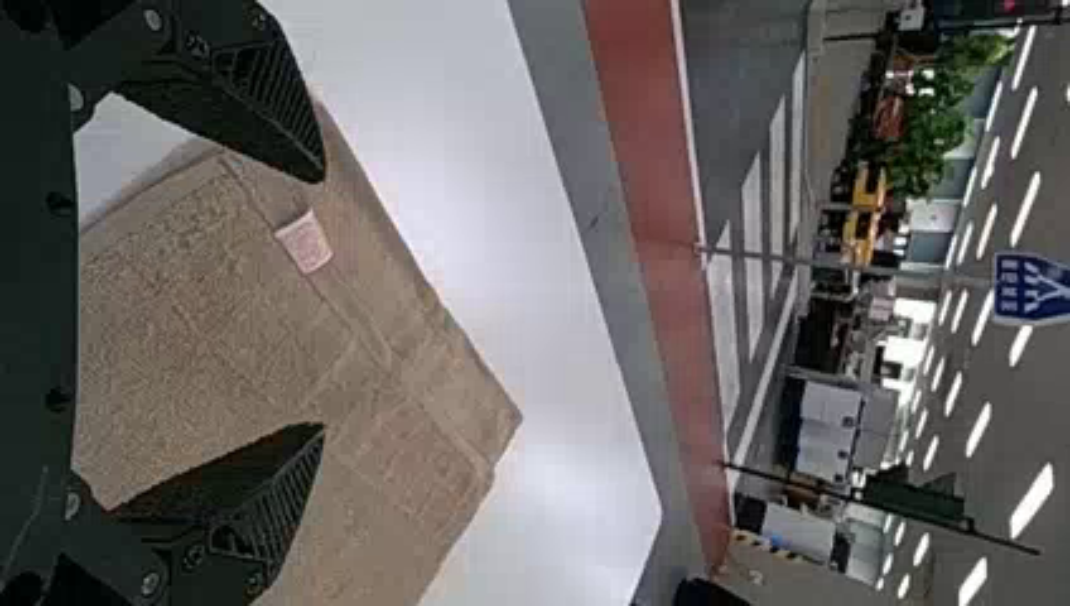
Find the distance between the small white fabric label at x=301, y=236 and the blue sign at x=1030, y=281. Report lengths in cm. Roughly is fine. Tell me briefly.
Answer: Estimated: 329 centimetres.
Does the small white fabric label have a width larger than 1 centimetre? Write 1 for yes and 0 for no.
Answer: 1
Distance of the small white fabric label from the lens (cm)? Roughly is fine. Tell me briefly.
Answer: 28 centimetres, roughly.
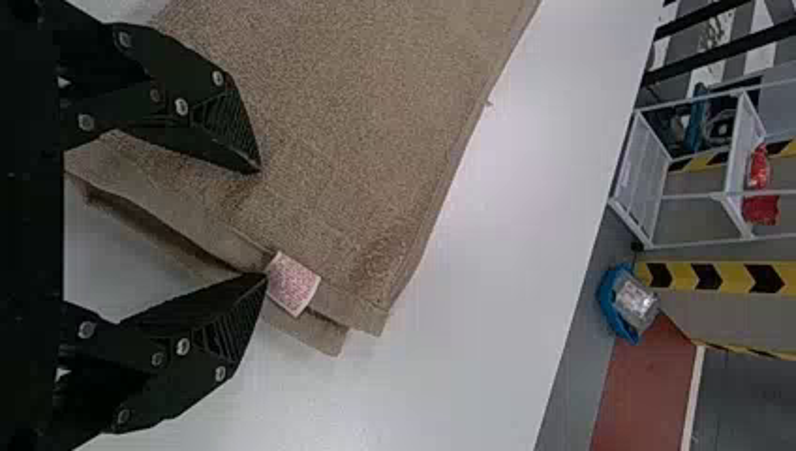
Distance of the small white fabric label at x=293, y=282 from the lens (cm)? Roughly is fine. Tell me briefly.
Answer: 19 centimetres, roughly.
